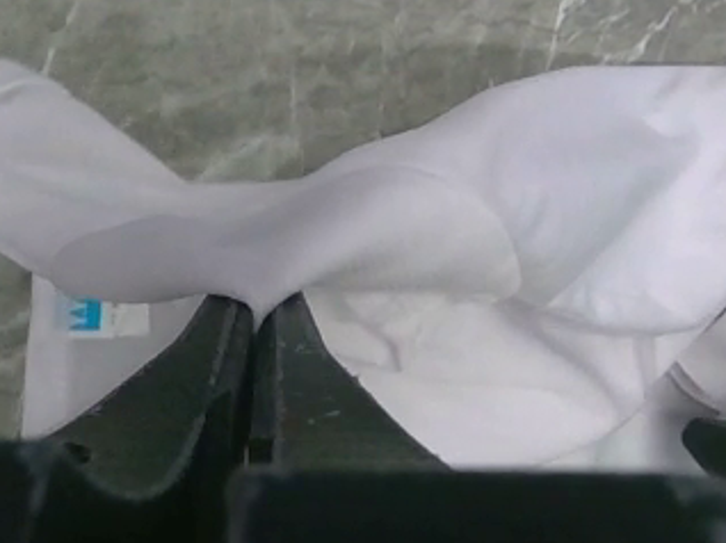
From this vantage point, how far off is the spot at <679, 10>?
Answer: 0.412 m
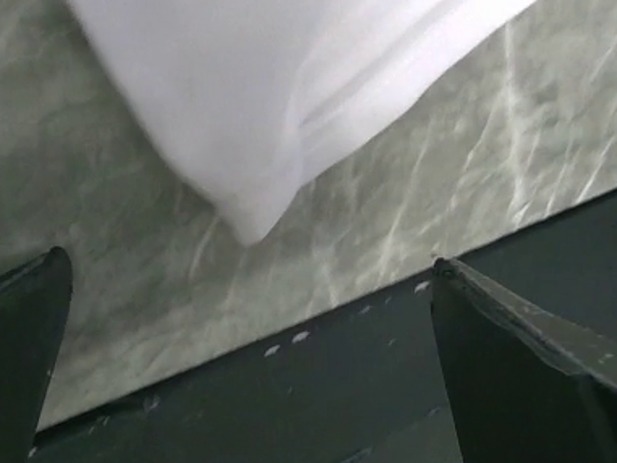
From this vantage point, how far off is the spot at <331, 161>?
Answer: 0.186 m
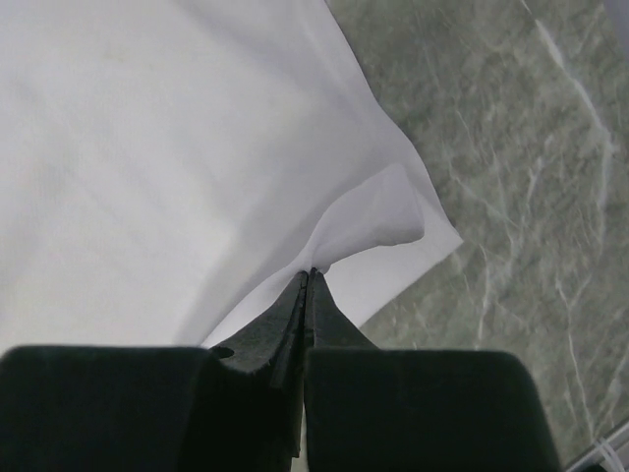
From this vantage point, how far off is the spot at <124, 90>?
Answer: 0.185 m
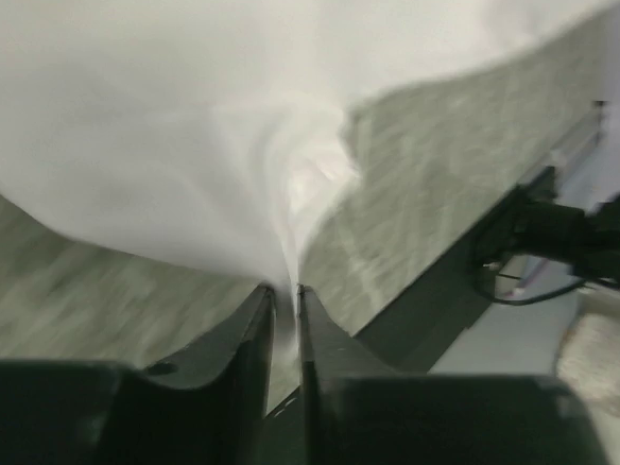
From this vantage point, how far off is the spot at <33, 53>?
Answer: 0.154 m
